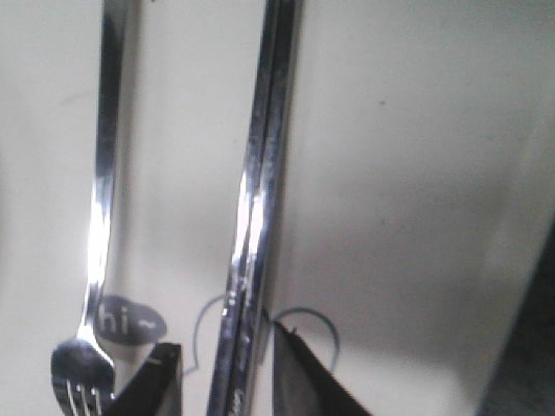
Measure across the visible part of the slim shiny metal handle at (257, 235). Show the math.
True size: about 1.1 cm
Edge pixels: (235, 232), (270, 237)
Size in the image = sqrt((270 - 235)^2 + (237 - 232)^2) = 35 px
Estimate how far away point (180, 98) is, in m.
0.155
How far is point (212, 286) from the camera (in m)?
0.169
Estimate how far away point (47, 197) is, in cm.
17.5
